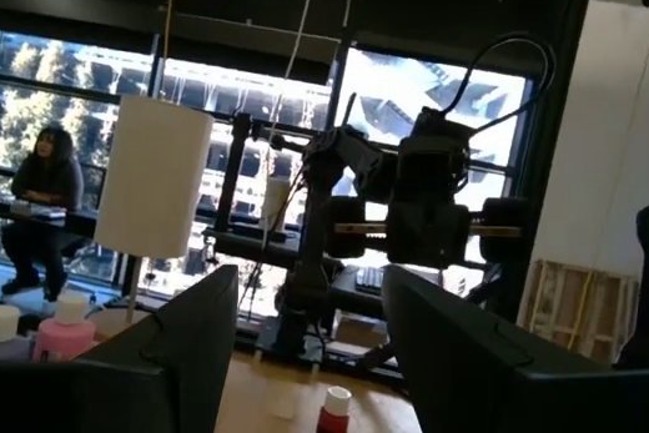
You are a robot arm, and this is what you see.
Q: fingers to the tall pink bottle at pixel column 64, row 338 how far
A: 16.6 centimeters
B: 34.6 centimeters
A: B
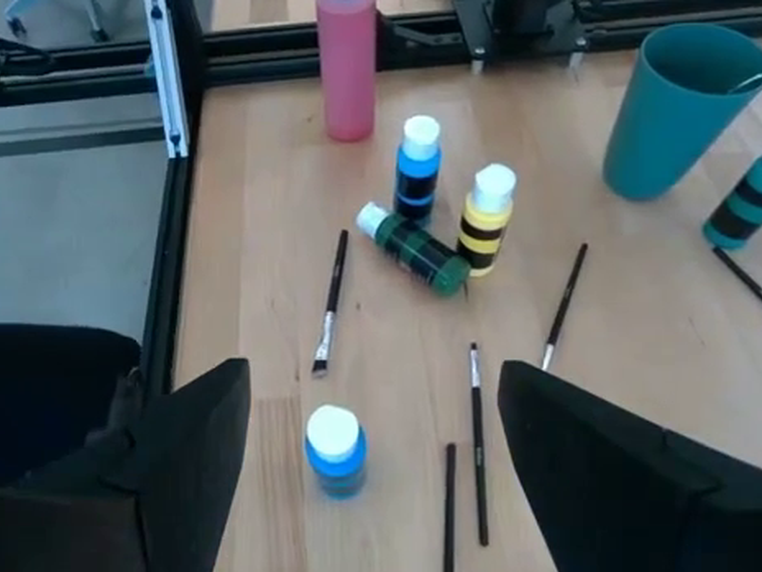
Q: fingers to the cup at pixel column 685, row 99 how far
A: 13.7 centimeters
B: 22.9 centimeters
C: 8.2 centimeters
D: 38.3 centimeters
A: D
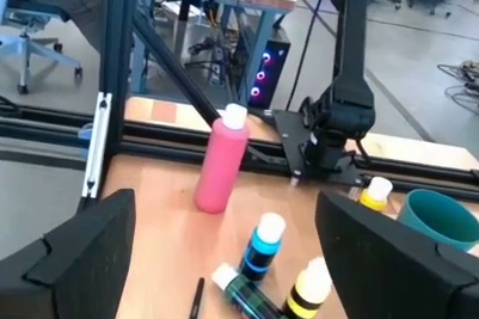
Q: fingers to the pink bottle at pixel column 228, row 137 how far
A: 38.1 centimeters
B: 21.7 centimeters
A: A
